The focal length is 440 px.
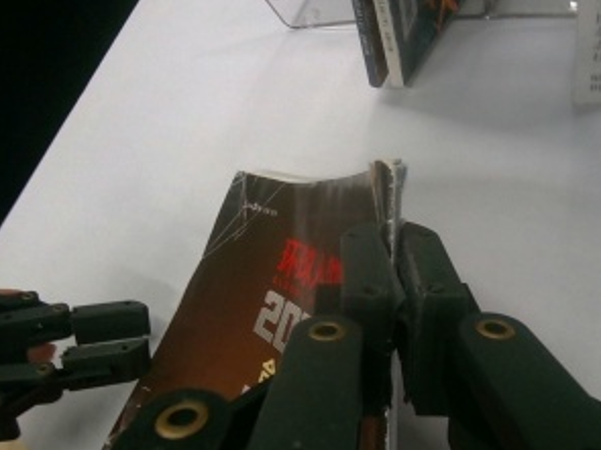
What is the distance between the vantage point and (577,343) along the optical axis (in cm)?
15.4

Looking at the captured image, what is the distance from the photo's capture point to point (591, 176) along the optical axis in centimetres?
17.3

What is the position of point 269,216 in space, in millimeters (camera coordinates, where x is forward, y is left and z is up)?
(257, 17, 5)

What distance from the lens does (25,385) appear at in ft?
0.710

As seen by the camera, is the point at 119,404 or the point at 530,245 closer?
the point at 530,245

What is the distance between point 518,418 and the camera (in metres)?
0.049

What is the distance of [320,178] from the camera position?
0.255 meters

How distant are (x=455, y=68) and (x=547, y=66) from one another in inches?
1.86

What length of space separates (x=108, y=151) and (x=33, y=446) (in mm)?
234

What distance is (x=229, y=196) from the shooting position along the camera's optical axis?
0.957 ft

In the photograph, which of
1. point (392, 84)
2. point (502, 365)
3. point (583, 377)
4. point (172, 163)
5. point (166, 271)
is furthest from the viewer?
point (172, 163)

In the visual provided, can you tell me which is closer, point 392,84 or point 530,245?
point 530,245

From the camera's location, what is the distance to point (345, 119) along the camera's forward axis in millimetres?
264

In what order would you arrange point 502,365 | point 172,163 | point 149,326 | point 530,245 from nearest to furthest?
point 502,365 < point 530,245 < point 149,326 < point 172,163

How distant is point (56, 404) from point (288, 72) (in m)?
0.274

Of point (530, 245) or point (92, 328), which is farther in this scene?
point (92, 328)

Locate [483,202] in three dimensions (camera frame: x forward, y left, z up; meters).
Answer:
(0.195, -0.084, 0.010)

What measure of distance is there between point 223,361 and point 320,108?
0.526 feet

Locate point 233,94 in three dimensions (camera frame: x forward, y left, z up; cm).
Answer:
(33.8, 4.9, 9.7)

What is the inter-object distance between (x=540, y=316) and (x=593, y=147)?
77 millimetres

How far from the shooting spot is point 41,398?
22.7 cm

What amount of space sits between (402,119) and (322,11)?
0.126 meters

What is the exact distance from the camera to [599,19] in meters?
0.144
